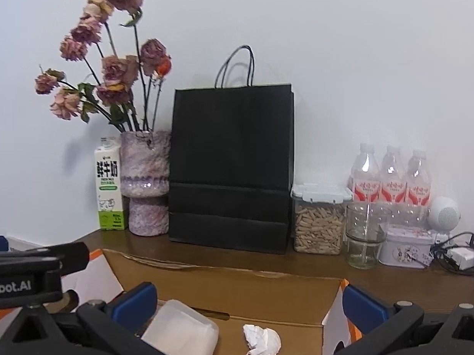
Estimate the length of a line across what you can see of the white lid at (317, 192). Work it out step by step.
Actual size ~ 11.8 cm
Endpoints: (291, 191), (351, 195)
Size in pixels = sqrt((351 - 291)**2 + (195 - 191)**2) = 60 px
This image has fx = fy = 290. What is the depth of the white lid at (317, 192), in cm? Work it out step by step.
Distance = focal length * actual size / size in pixels = 290 * 11.8 / 60 = 57.0 cm
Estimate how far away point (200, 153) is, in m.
0.56
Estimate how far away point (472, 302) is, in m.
0.35
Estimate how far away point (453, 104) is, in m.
0.50
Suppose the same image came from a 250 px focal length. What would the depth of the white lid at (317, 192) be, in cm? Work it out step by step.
Distance = focal length * actual size / size in pixels = 250 * 11.8 / 60 = 49.2 cm
